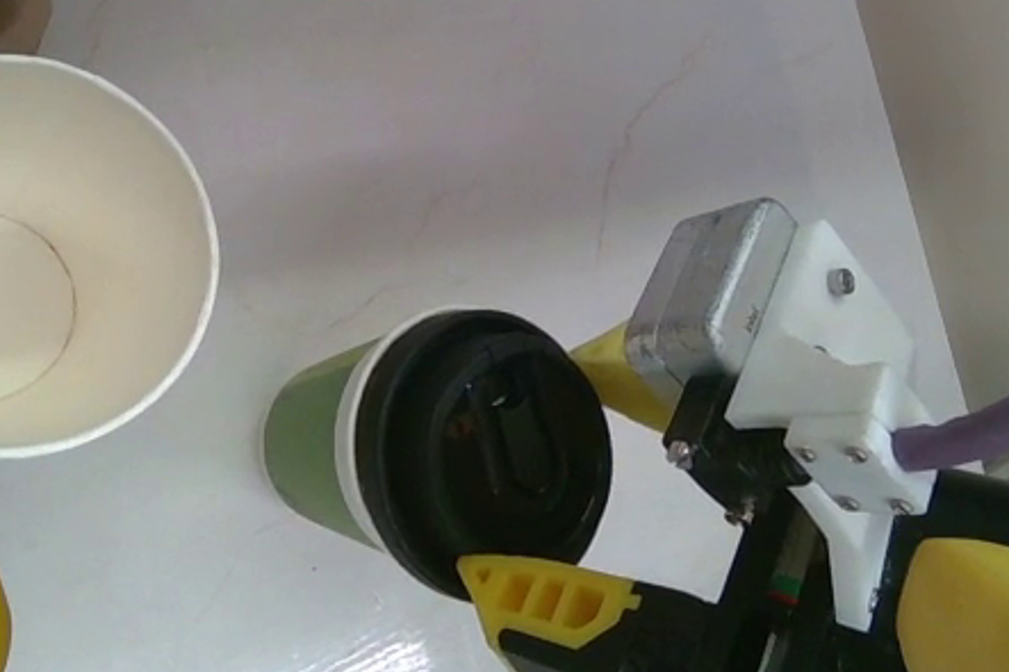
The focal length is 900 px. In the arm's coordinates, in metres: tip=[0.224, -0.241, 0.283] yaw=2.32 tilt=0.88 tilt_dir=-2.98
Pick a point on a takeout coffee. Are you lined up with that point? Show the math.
Takeout coffee: at (481, 452)
Where the gripper would land, going straight down: (28, 518)
Offset right in the image ≈ 0.098 m
Offset up in the image ≈ 0.020 m
Image right, in the arm's axes = (cos(yaw), sin(yaw)) = (cos(2.32), sin(2.32)) = (-0.681, 0.732)
Image up, in the arm's axes = (-sin(yaw), cos(yaw)) = (-0.732, -0.681)
Move = offset right × image right + offset up × image up = 0.098 × (-0.681, 0.732) + 0.020 × (-0.732, -0.681) = (-0.081, 0.058) m
Goal = tip + move = (0.224, -0.241) + (-0.081, 0.058) = (0.143, -0.183) m
Length of the move = √((-0.081)² + 0.058²) = 0.100 m
Lined up (within 0.02 m)? 0.100 ≥ 0.02, so no
